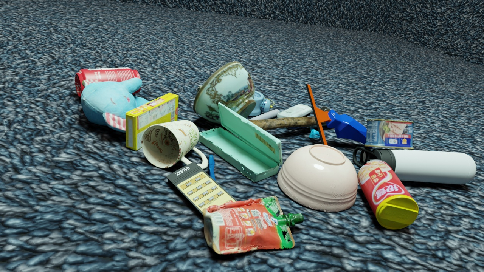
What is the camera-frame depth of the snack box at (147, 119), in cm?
72.0
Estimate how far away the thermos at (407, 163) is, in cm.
74.6
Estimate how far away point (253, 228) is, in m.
0.484
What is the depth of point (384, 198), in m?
0.580
